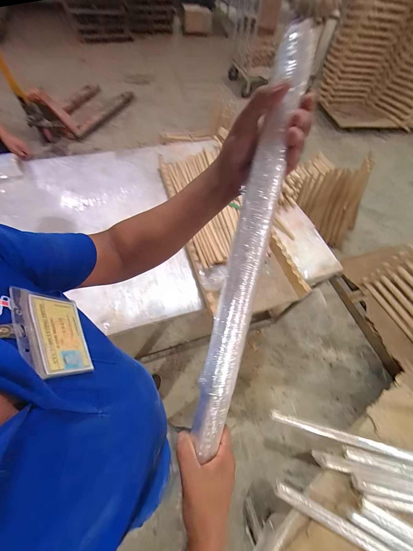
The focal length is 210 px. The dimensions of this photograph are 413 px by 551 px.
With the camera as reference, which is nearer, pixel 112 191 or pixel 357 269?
pixel 112 191

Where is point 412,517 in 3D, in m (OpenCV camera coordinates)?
(0.807, 0.947, 0.834)

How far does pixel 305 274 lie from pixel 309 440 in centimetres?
98.0

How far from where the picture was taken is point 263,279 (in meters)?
0.807

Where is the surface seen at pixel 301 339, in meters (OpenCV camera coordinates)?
(0.677, 0.458, 1.516)

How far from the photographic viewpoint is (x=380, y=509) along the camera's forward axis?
0.845 metres

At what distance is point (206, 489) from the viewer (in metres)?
0.283

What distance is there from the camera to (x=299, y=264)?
2.806ft

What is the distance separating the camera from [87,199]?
100.3 centimetres

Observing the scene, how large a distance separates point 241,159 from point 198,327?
1.274 m

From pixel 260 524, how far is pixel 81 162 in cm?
186.0

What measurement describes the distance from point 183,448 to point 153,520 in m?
1.224

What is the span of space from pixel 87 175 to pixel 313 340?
173.0 centimetres

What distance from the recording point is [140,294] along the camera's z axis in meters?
0.763

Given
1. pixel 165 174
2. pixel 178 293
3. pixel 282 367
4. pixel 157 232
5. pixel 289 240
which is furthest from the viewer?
pixel 282 367

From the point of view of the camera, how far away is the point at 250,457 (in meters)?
1.109

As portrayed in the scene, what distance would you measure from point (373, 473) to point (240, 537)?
0.699 metres

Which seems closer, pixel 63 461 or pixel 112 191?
pixel 63 461

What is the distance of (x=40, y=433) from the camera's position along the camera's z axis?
0.168m

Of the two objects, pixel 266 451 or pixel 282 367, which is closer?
pixel 266 451

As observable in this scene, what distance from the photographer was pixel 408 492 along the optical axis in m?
0.870

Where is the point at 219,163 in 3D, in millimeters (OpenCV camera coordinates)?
(20, -163, 310)

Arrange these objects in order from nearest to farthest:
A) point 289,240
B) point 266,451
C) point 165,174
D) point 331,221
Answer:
1. point 289,240
2. point 165,174
3. point 266,451
4. point 331,221
